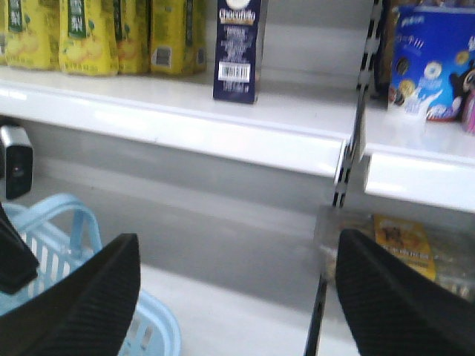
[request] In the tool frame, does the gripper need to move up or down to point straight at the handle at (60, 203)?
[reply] down
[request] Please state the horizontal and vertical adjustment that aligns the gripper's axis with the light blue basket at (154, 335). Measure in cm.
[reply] 8.0 centimetres to the left, then 21.1 centimetres down
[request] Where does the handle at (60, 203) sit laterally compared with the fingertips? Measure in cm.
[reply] 15.3 centimetres to the left
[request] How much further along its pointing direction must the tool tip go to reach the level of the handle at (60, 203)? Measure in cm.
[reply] 18.6 centimetres
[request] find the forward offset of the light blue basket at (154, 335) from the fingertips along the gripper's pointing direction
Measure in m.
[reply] 0.171 metres
